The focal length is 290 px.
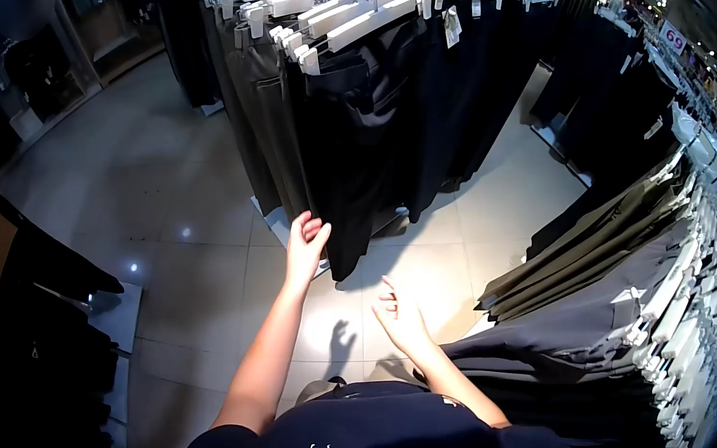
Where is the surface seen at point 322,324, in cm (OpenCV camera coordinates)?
(-16.5, 48.9, 135.6)

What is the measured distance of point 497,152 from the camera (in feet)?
6.313

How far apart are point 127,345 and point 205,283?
0.571 metres

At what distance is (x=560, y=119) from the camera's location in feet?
6.076

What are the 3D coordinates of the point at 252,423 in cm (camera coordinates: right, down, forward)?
(-12.7, 26.1, 29.4)

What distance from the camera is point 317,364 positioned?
1.265 metres

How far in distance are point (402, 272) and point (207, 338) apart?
41.38 inches

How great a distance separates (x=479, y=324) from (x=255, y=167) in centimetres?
132.0

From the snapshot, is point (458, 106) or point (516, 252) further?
point (516, 252)

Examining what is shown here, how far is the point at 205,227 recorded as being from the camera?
1.709 meters

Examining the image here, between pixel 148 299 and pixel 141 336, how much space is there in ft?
0.709

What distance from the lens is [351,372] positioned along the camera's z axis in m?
1.245

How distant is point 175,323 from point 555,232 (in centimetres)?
218.2

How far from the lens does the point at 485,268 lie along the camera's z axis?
1.514 m

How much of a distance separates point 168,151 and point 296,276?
5.704ft

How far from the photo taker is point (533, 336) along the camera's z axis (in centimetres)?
42.0

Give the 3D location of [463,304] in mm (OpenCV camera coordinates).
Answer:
(554, 427, 1424)

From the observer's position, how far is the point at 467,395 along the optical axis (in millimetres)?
369

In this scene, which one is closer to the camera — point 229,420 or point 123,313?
point 229,420

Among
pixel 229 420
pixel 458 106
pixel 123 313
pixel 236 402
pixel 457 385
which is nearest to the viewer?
pixel 229 420

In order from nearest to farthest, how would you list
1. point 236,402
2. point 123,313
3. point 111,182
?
1. point 236,402
2. point 123,313
3. point 111,182

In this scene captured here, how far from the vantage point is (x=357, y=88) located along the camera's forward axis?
1.443 feet
